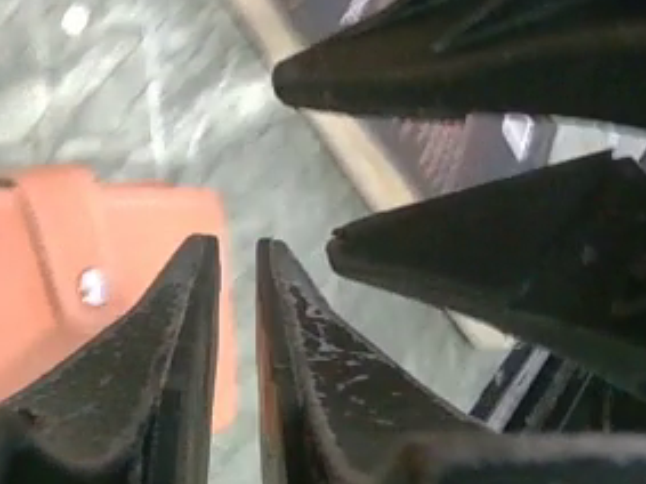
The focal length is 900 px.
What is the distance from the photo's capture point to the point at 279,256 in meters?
0.139

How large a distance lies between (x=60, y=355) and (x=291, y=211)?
4.77 inches

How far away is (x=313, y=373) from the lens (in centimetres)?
9.2

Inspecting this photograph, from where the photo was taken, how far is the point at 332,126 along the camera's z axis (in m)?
0.330

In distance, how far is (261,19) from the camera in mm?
297

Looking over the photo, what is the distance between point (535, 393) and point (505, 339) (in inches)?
2.24

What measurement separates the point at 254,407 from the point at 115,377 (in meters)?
0.215

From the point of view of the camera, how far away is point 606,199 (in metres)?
0.205

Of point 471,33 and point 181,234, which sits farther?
point 181,234

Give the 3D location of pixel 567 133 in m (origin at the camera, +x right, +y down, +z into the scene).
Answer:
(0.137, -0.062, 0.515)

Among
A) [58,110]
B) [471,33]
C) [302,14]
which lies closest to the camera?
[471,33]

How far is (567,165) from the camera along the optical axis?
220 mm

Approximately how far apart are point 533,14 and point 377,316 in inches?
8.10

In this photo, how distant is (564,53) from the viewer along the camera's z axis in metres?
0.145

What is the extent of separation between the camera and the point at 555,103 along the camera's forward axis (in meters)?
0.152

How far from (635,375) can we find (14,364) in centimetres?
13.6

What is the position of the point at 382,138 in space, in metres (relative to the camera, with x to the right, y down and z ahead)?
(0.022, -0.039, 0.337)

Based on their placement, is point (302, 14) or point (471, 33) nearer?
point (471, 33)

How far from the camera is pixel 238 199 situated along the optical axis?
0.299 meters

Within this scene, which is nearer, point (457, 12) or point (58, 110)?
point (457, 12)

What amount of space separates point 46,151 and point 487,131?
231mm

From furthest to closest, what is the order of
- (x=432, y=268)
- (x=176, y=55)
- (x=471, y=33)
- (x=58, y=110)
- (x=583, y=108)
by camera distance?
(x=176, y=55)
(x=58, y=110)
(x=432, y=268)
(x=471, y=33)
(x=583, y=108)

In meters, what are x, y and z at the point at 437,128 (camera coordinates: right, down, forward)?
(0.047, -0.047, 0.373)
